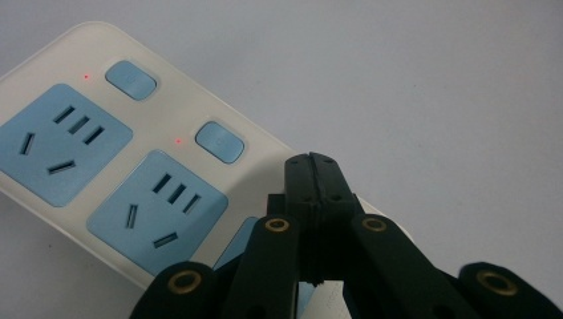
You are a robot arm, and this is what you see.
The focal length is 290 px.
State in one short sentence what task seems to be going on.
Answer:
The gripper seems to be reaching toward a power strip, perhaps to press a switch.
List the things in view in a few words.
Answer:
Power strip, black gripper, pale surface
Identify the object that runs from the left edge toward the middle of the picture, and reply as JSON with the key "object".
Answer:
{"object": "power strip"}
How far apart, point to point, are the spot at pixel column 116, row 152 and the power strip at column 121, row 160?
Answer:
0.4 centimetres
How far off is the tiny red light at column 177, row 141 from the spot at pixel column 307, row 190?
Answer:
5.5 centimetres
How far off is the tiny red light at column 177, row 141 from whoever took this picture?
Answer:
10.9 centimetres
